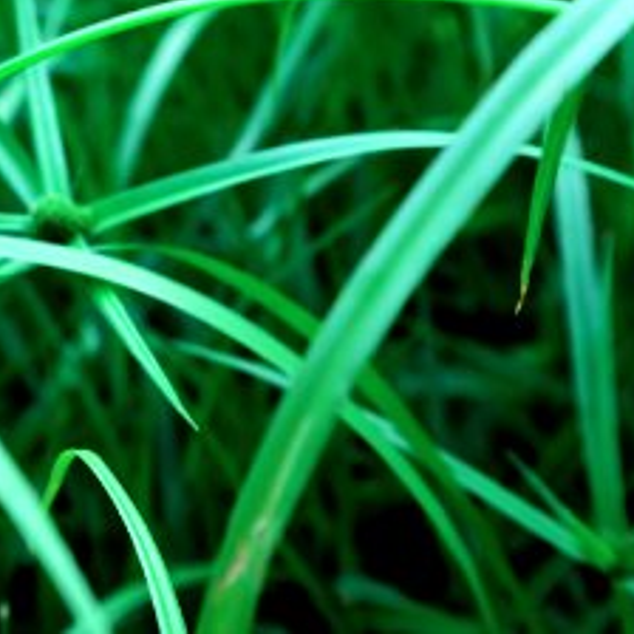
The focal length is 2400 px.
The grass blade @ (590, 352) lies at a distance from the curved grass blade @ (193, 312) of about 8.4 cm.
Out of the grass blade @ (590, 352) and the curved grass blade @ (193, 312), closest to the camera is the curved grass blade.
